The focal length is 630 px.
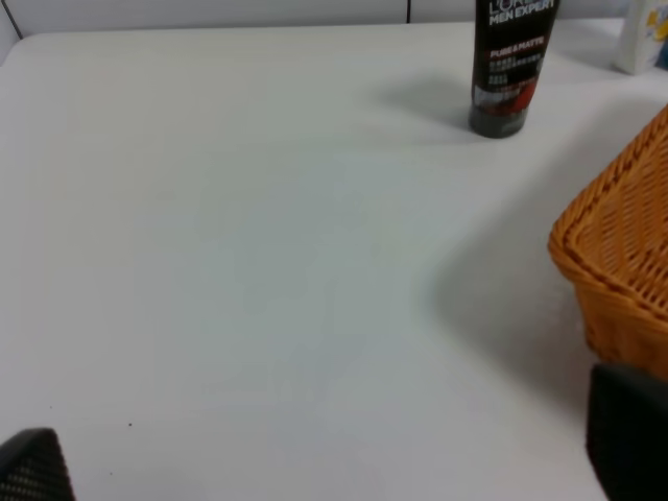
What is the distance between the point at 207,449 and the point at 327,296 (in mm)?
135

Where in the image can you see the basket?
(620, 272)

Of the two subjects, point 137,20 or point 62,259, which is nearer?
point 62,259

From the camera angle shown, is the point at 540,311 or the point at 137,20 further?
the point at 137,20

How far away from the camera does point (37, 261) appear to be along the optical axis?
1.612 feet

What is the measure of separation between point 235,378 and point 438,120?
1.034 ft

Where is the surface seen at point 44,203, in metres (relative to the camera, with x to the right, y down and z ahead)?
(-0.247, -0.043, 0.533)

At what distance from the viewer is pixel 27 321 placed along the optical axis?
456 mm

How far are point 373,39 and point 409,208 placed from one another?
255 millimetres

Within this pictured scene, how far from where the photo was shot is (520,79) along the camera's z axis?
53.5cm

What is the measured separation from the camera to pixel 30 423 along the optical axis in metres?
0.405

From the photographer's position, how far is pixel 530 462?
14.97 inches

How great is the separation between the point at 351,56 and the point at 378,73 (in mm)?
40

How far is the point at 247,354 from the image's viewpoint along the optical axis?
43.3 cm

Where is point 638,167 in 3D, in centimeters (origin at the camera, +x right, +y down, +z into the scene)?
(20.1, -5.8, 43.1)

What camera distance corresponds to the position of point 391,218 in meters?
0.513

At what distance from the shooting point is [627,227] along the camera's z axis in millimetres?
442
